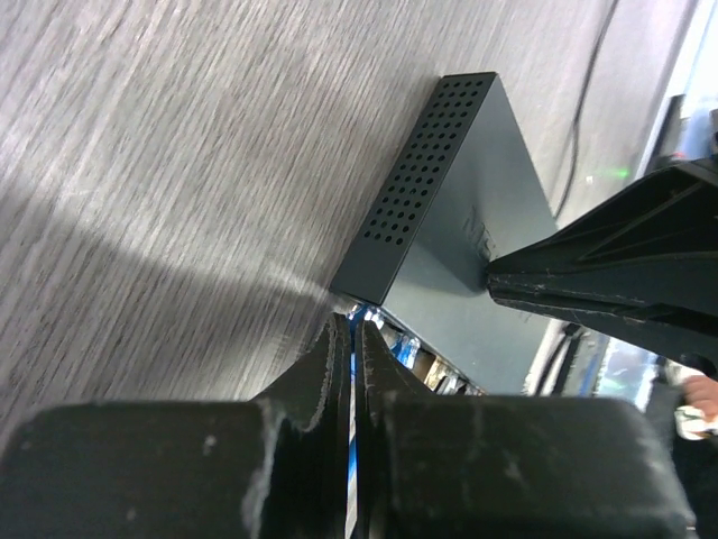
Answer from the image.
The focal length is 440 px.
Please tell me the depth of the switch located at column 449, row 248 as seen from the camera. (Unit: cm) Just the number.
16.6
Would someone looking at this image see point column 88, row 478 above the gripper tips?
no
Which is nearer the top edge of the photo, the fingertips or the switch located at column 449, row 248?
the switch located at column 449, row 248
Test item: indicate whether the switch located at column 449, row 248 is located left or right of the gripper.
right
